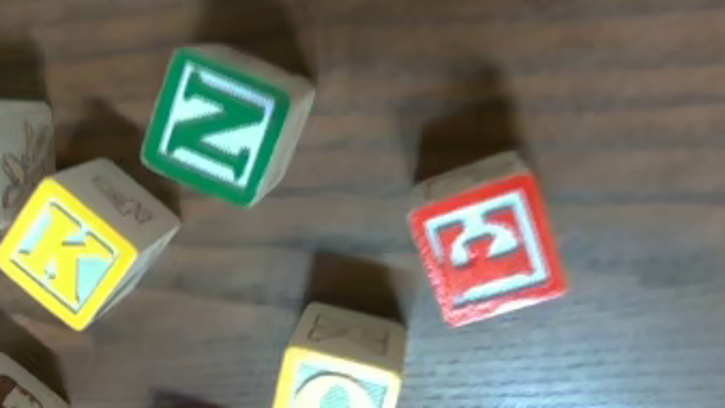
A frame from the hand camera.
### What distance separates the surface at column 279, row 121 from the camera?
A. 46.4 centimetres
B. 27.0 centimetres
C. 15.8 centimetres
C

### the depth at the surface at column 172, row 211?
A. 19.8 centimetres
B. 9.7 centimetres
A

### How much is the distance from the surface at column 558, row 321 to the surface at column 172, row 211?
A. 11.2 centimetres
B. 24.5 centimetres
A

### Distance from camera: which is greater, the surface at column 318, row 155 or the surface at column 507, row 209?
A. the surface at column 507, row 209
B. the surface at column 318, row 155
B

